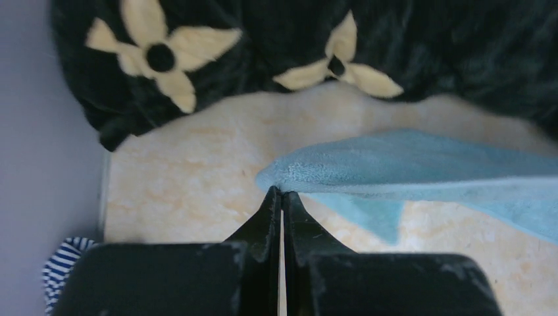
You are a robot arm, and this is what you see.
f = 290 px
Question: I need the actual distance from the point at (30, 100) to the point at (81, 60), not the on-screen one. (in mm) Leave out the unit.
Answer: 120

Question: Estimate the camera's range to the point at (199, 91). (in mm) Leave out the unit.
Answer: 345

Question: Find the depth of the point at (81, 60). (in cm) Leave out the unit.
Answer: 30.9

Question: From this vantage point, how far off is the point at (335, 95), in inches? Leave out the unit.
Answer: 15.8

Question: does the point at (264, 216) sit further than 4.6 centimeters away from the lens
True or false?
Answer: true

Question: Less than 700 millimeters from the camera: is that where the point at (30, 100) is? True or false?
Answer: true

